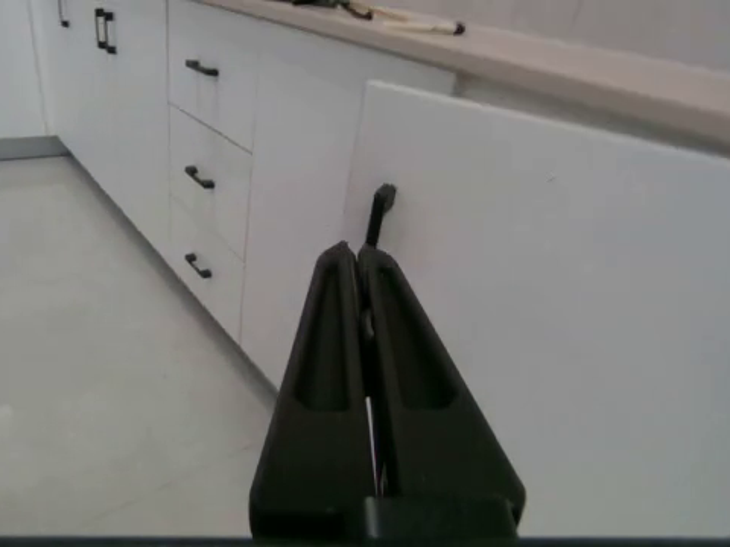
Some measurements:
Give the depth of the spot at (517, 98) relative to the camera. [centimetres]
46.9 centimetres.
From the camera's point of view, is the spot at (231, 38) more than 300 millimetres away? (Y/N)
Y
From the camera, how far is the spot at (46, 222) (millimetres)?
1533 millimetres from the camera.
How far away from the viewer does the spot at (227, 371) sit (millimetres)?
1089 millimetres from the camera.
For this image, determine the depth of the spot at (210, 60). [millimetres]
Close to 887 millimetres.
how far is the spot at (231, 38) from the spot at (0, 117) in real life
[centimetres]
Close to 140.0 centimetres.
